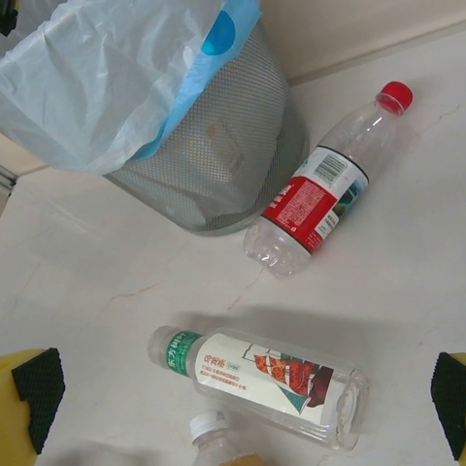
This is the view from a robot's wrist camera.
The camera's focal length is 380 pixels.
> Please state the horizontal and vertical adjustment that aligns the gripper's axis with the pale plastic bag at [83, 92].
10.5 centimeters to the left, 4.3 centimeters up.
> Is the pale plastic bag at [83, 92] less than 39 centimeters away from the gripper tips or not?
Yes.
